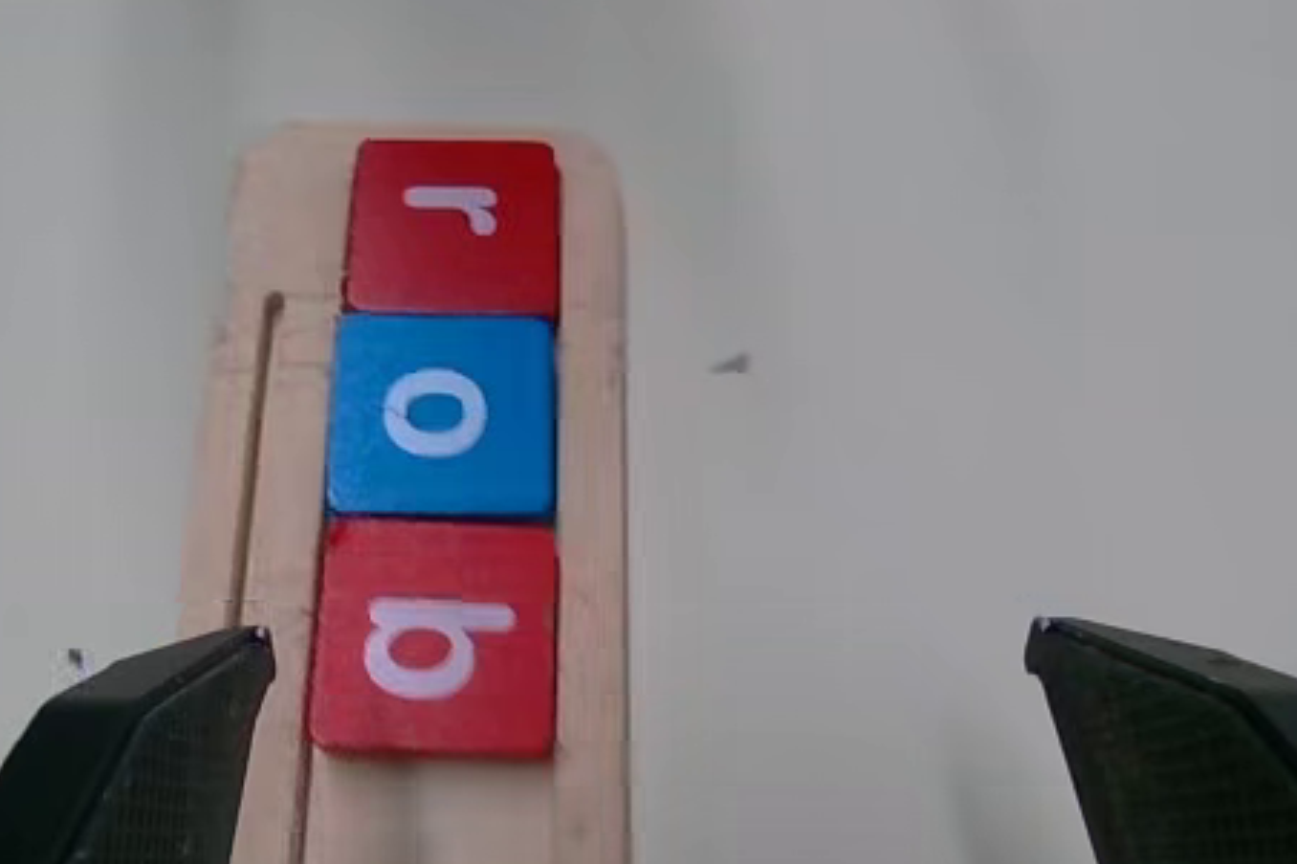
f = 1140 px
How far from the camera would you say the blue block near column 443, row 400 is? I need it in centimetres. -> 14.8 centimetres
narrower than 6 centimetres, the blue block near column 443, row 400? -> yes
